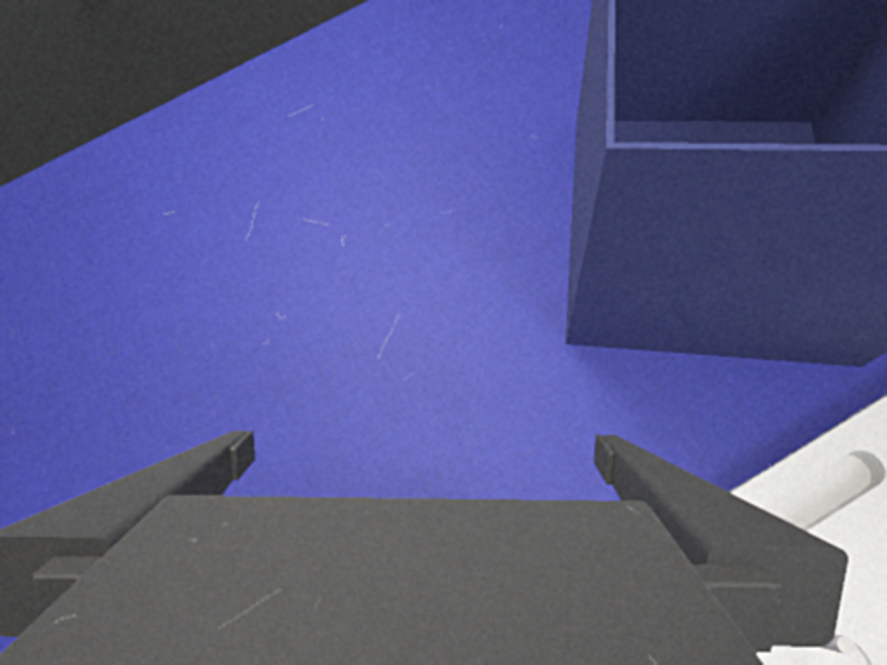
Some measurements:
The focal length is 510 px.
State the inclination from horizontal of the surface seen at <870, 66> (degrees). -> 90°
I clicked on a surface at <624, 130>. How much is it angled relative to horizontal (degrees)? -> 1°
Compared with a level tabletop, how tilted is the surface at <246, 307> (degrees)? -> 0°
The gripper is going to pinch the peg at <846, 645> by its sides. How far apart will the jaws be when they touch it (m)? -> 0.005 m
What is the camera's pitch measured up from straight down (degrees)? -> 26°
